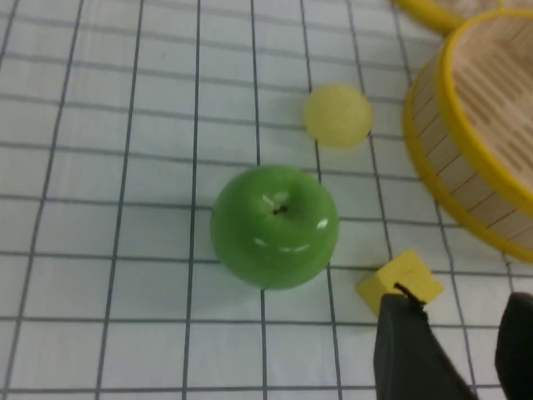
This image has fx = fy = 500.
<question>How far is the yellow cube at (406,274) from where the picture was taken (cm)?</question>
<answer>approx. 32.5 cm</answer>
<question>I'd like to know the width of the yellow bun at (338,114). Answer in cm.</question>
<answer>approx. 5.3 cm</answer>
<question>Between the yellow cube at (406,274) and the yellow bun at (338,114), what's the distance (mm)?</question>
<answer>approx. 130 mm</answer>
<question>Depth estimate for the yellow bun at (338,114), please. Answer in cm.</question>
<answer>approx. 38.0 cm</answer>
